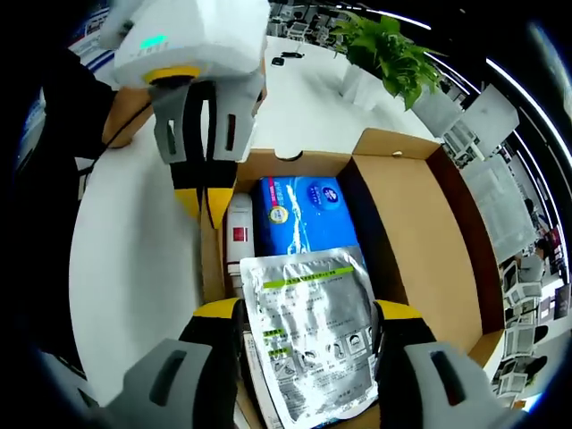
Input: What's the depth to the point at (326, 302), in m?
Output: The depth is 0.148 meters.
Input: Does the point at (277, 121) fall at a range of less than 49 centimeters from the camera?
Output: yes
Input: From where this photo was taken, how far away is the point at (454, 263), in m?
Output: The camera is 0.169 meters from the point at (454, 263).
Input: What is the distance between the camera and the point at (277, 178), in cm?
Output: The depth is 19.8 centimeters.
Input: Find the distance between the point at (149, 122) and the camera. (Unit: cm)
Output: Its depth is about 25.1 centimeters.
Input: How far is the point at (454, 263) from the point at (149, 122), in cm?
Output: It comes to 55.4 centimeters.
